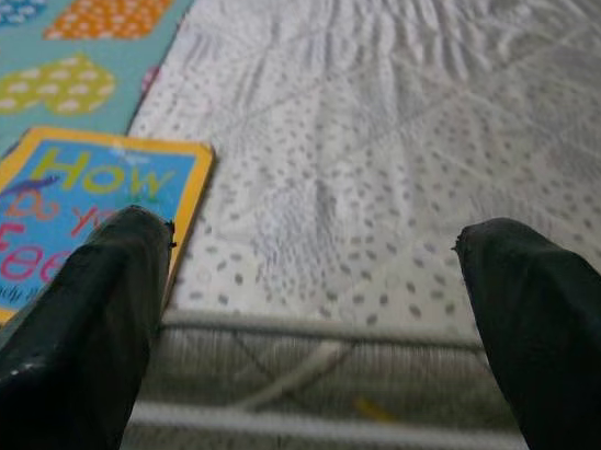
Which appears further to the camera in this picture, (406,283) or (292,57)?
(292,57)

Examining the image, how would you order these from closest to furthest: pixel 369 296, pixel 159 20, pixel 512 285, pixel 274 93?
pixel 512 285 < pixel 369 296 < pixel 274 93 < pixel 159 20

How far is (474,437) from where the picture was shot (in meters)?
0.28

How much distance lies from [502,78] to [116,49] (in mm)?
417

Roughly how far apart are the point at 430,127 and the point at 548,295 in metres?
0.36

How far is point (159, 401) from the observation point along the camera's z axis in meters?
0.28

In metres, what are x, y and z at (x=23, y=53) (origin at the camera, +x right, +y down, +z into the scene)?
(-0.304, -0.189, 0.473)

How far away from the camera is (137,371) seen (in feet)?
0.26

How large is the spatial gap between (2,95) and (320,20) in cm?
36.4

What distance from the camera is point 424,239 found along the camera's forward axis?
0.31 metres

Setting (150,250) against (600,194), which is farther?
(600,194)

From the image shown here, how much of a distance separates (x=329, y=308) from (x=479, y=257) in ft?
0.62

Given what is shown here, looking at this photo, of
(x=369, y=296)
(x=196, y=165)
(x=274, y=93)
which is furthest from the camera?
(x=274, y=93)

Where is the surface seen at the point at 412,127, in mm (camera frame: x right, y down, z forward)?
(101, -88, 403)

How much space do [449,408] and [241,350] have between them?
0.13 meters

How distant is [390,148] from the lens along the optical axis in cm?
38.1

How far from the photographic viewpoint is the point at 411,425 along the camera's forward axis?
0.28m

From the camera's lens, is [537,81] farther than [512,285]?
Yes

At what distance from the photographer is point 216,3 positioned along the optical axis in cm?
57.8

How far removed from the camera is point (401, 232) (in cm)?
31.8

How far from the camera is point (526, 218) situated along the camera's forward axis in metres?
0.33

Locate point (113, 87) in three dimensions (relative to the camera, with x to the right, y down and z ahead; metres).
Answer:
(-0.184, -0.136, 0.430)

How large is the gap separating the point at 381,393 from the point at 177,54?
1.325ft
